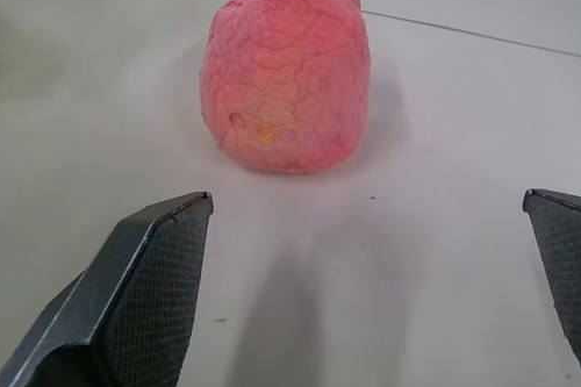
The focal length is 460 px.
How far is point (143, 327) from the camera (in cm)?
6.7
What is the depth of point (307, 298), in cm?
13.2
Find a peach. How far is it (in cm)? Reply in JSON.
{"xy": [287, 83], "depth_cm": 13.8}
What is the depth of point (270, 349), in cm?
12.0
